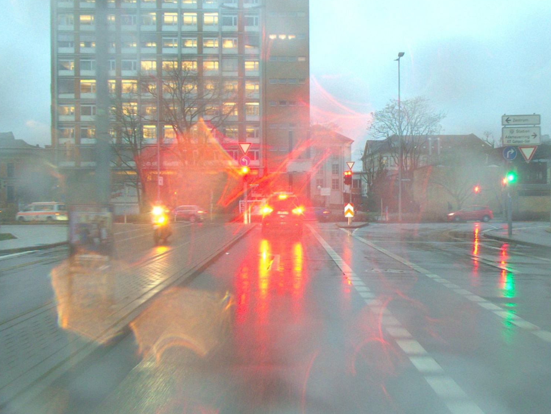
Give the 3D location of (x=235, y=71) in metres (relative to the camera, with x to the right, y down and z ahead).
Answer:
(-2.33, -7.43, 34.35)

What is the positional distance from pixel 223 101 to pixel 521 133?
1646 centimetres

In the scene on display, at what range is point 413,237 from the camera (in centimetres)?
3403

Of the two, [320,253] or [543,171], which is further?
[320,253]

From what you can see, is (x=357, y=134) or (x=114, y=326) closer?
(x=114, y=326)

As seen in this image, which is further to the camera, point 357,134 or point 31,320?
point 357,134

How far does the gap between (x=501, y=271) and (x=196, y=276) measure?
18.9 metres

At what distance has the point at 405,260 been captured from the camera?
111ft

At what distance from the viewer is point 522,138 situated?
26468 mm

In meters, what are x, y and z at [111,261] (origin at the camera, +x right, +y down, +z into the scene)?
(-2.14, 0.68, 7.86)

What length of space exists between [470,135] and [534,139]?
9.06ft

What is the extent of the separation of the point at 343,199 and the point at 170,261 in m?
22.3

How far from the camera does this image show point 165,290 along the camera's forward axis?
9173 millimetres

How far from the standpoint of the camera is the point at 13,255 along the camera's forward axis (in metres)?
18.0

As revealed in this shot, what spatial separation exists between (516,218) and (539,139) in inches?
1322

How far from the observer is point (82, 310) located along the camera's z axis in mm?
7628

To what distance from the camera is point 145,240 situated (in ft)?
26.6

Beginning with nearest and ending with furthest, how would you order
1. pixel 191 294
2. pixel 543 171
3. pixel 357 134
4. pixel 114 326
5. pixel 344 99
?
pixel 114 326, pixel 191 294, pixel 543 171, pixel 357 134, pixel 344 99

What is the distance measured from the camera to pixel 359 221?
113 feet

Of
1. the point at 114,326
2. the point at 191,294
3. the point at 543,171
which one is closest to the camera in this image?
the point at 114,326

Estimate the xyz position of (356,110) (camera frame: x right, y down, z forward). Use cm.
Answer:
(511, -577, 3729)

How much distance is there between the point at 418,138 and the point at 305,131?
861cm

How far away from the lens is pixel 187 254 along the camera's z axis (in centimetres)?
1545
